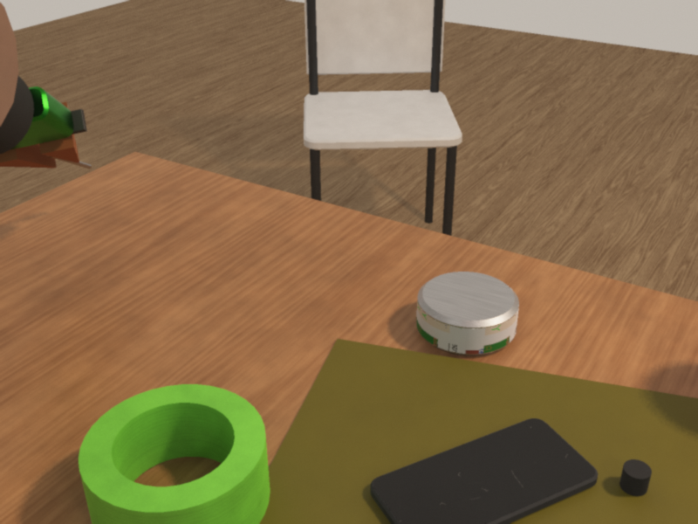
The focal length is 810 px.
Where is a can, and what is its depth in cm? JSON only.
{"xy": [467, 313], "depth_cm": 65.8}
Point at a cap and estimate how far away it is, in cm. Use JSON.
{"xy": [635, 478], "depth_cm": 52.3}
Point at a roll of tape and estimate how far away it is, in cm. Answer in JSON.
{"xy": [172, 436], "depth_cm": 55.4}
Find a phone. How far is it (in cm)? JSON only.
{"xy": [486, 479], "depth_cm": 53.3}
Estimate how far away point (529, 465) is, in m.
0.544
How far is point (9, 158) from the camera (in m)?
0.721
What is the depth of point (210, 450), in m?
0.559
